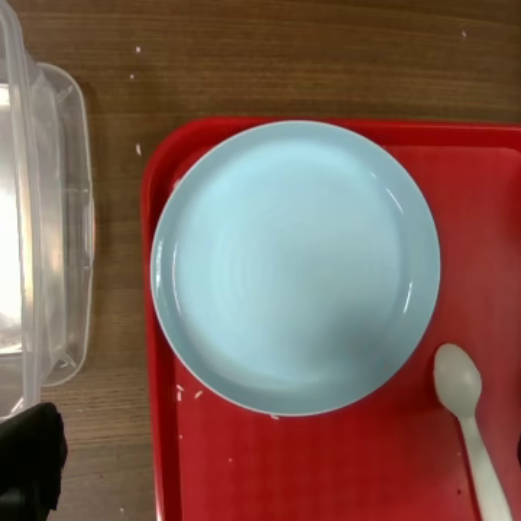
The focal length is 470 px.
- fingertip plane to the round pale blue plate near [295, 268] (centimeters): 21
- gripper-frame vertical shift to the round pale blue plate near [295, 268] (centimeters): 7 down
